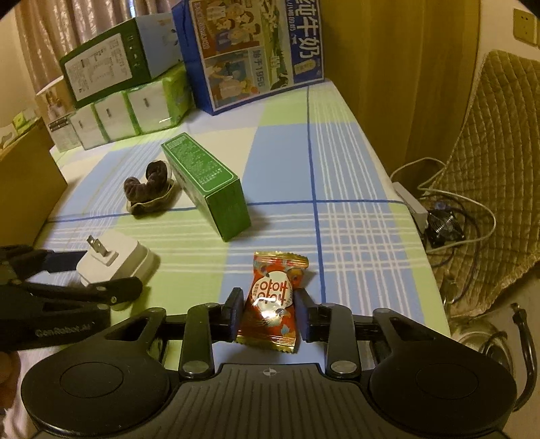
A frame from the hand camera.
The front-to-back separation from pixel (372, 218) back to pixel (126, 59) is 84 millimeters.
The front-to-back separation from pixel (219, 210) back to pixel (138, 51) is 102 millimeters.
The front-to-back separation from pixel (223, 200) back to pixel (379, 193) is 48 millimeters.
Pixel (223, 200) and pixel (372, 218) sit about 133 millimeters from each other.
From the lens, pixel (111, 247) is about 193 millimeters away.
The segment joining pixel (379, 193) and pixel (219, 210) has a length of 159 millimeters.
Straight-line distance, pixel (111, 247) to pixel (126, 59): 344 millimeters.
